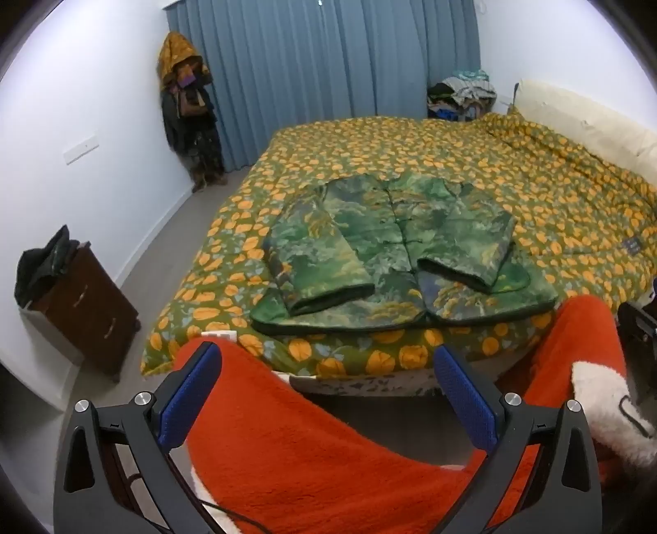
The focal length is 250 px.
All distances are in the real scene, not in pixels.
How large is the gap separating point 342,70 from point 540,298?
2603 millimetres

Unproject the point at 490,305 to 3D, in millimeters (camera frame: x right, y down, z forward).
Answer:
(268, 56, 346)

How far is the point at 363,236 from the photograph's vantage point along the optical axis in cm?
55.4

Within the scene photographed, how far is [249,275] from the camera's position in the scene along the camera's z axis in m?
0.545

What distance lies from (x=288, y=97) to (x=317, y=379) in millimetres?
2650

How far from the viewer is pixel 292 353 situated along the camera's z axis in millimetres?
369

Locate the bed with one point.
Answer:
(575,214)

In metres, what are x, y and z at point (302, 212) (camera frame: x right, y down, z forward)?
(-0.054, -0.136, 0.584)

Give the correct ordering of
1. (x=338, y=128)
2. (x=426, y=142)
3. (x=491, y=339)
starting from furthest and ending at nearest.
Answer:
(x=338, y=128), (x=426, y=142), (x=491, y=339)

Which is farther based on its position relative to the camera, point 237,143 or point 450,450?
point 237,143

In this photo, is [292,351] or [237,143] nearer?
[292,351]

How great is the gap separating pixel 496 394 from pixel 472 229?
51.0 cm

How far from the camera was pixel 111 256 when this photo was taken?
132.0 centimetres

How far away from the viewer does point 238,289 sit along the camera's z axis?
1.708 feet

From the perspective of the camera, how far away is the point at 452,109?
202.6cm

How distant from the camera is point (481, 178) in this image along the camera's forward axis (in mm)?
817

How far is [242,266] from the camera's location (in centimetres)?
57.4

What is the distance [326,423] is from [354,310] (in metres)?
0.176
